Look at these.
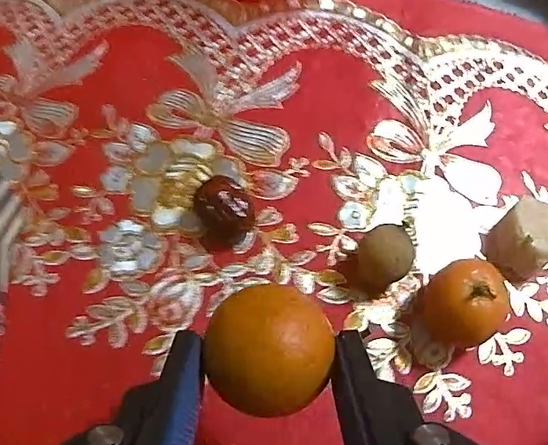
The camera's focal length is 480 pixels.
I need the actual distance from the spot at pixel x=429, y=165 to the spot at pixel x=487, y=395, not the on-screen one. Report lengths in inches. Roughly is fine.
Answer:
4
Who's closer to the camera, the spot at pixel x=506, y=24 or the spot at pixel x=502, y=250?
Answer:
spot at pixel x=502, y=250
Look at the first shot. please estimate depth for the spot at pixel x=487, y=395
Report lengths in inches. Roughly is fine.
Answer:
7
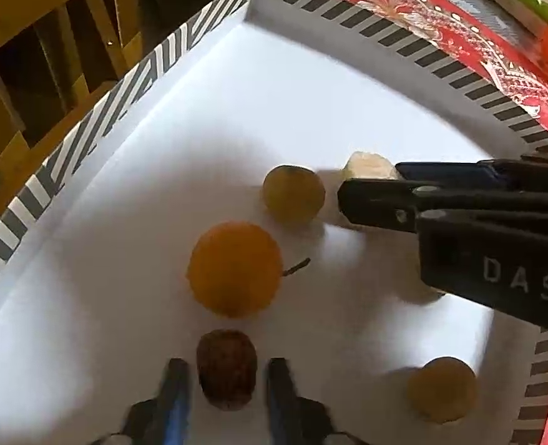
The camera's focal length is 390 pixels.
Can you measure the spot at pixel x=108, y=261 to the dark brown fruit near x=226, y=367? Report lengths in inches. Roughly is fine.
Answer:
3
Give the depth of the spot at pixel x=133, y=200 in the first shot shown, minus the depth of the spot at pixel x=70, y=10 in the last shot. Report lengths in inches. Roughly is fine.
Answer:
-11
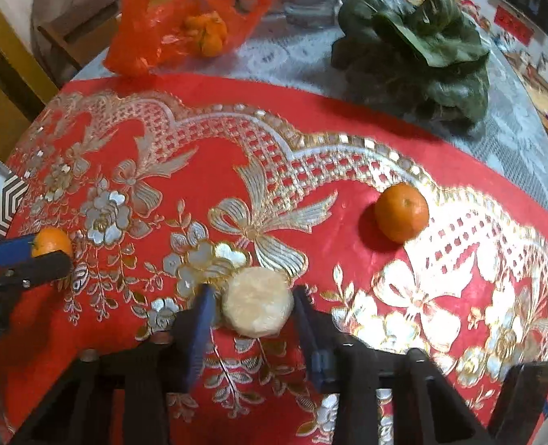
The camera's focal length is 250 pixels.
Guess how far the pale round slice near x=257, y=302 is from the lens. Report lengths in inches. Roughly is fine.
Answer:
4
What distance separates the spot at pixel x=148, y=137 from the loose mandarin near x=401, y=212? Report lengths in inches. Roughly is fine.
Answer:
8
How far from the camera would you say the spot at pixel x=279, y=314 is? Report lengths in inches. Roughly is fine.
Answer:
4
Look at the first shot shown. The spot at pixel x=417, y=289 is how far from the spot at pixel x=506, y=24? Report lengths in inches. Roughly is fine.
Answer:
8
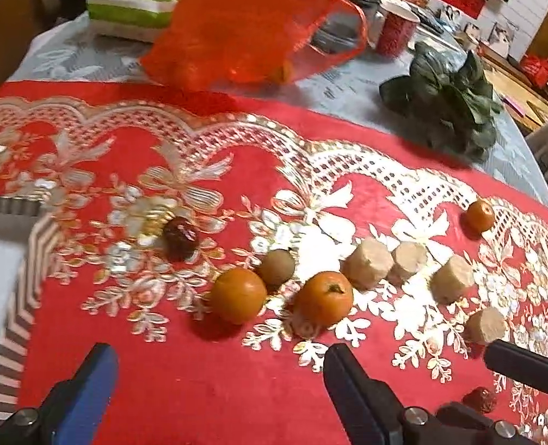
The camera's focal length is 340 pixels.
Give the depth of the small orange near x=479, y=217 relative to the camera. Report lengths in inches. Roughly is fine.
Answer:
11
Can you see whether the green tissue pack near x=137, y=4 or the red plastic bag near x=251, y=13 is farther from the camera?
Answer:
green tissue pack
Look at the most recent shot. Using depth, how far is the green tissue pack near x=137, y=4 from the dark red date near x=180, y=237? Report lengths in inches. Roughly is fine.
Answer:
13
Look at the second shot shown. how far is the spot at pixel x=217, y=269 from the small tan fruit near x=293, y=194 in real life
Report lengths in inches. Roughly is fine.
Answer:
2
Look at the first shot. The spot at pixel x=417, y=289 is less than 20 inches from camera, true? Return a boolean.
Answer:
true
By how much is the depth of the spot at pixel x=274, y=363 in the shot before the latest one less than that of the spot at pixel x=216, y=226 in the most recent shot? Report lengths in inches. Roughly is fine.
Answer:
5
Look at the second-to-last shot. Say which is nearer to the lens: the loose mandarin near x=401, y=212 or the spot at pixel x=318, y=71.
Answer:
loose mandarin near x=401, y=212
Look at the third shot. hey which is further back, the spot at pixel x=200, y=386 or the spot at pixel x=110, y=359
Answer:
spot at pixel x=200, y=386
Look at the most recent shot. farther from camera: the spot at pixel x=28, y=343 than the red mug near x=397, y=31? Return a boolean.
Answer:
false
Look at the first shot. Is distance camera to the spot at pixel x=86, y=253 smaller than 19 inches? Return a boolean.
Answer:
true
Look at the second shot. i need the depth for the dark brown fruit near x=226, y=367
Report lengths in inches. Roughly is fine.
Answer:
4
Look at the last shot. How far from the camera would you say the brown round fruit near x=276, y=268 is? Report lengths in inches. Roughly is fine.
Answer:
8
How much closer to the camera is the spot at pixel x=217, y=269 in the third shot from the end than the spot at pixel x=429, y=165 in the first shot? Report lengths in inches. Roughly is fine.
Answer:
4
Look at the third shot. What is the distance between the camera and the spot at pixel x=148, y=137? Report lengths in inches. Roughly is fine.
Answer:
7
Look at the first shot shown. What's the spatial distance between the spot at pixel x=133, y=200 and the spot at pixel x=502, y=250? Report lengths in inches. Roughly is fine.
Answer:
7
